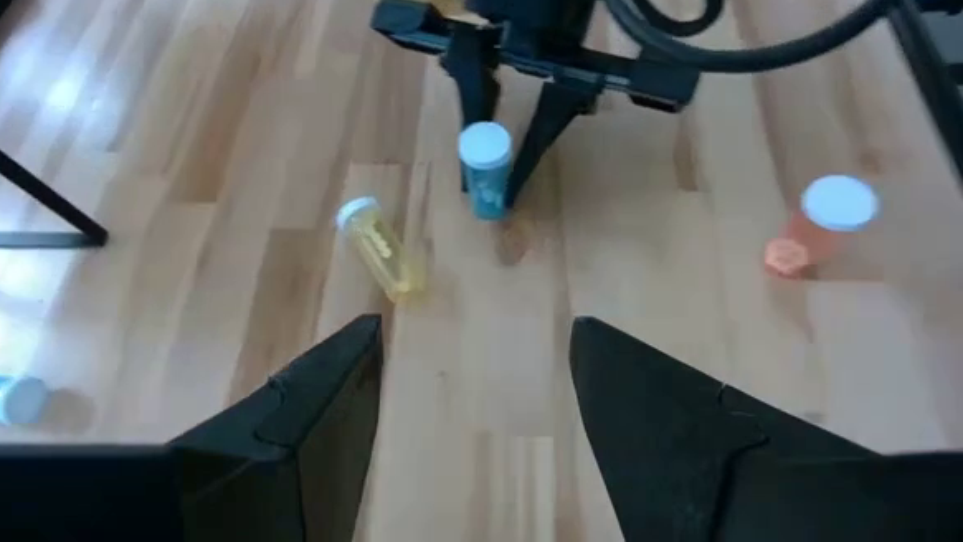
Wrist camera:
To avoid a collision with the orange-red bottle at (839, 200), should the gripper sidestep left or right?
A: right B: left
B
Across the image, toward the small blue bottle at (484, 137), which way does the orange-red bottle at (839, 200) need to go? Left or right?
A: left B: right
A
